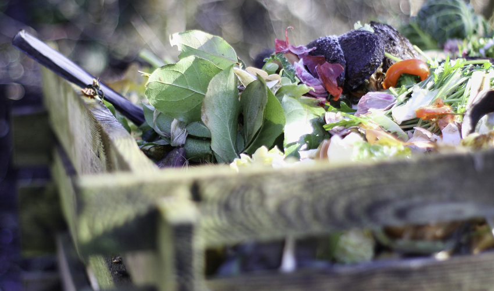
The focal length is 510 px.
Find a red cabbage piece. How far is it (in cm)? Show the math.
Pixel: (315, 68)
Edge pixels: (275, 39), (340, 94)
Apparent size = sqrt((340 - 275)**2 + (94 - 39)**2) = 85 px
Physical size ~ 12.4 cm
Distance from the camera = focal length * physical size / apparent size = 510 * 12.4 / 85 = 74.4 cm
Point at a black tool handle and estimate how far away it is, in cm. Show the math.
Pixel: (74, 73)
Edge pixels: (15, 35), (143, 118)
Apparent size = sqrt((143 - 15)**2 + (118 - 35)**2) = 153 px
Physical size ~ 22.9 cm
Distance from the camera = focal length * physical size / apparent size = 510 * 22.9 / 153 = 76.3 cm
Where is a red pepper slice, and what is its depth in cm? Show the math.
Pixel: (405, 69)
Edge pixels: (384, 78), (426, 64)
Apparent size = sqrt((426 - 384)**2 + (78 - 64)**2) = 44 px
Physical size ~ 6.5 cm
Distance from the camera = focal length * physical size / apparent size = 510 * 6.5 / 44 = 75.3 cm
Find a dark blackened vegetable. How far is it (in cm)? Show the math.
Pixel: (360, 56)
Edge pixels: (353, 89), (366, 30)
Apparent size = sqrt((366 - 353)**2 + (89 - 30)**2) = 60 px
Physical size ~ 8.6 cm
Distance from the camera = focal length * physical size / apparent size = 510 * 8.6 / 60 = 73.1 cm
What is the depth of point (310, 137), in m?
0.662
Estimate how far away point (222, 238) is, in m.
0.457
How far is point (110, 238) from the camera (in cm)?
45.1
